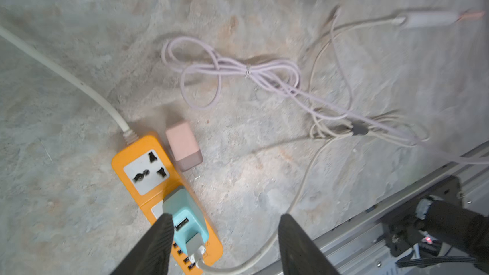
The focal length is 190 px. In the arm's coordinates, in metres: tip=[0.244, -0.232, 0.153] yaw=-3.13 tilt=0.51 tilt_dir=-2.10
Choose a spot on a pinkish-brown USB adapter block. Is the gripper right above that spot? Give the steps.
Pinkish-brown USB adapter block: at (184, 145)
Going straight down, the gripper lands at: (198, 160)
Error right in the picture ≈ -0.015 m
Error up in the picture ≈ 0.015 m
Picture right, in the arm's axes = (cos(yaw), sin(yaw)) = (cos(-3.13), sin(-3.13)) = (-1.000, -0.012)
Picture up, in the arm's axes = (-sin(yaw), cos(yaw)) = (0.012, -1.000)
Move = error right × picture right + error up × picture up = -0.015 × (-1.000, -0.012) + 0.015 × (0.012, -1.000) = (0.015, -0.015) m
Target = tip + move = (0.244, -0.232) + (0.015, -0.015) = (0.259, -0.247) m
Length of the move = √(0.015² + (-0.015)²) = 0.021 m
Lined up (within 0.02 m)? 0.021 ≥ 0.02, so no
